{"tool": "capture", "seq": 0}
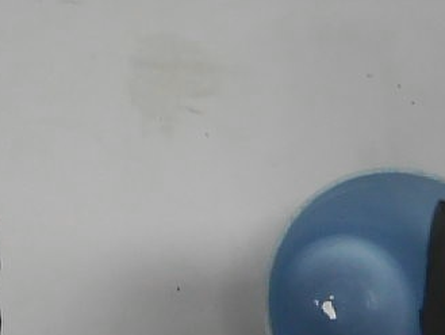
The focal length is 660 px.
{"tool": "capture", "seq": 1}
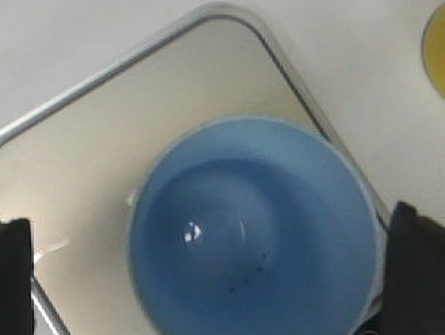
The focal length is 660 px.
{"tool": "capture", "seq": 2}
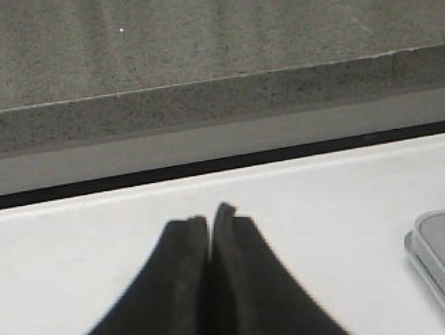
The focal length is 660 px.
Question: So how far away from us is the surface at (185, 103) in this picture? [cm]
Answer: 57.1 cm.

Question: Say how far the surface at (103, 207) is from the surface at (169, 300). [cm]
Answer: 49.8 cm.

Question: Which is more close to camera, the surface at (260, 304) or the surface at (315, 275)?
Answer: The surface at (260, 304).

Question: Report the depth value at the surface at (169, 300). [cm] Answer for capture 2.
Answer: 8.8 cm.

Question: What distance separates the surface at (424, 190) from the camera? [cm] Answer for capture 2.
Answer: 57.1 cm.

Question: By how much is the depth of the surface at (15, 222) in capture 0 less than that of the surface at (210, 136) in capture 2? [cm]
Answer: 33.9 cm.

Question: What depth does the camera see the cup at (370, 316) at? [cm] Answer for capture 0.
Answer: 25.9 cm.

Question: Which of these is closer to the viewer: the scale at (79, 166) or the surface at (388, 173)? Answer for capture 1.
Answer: The scale at (79, 166).

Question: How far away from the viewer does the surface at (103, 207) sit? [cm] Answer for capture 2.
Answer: 57.6 cm.

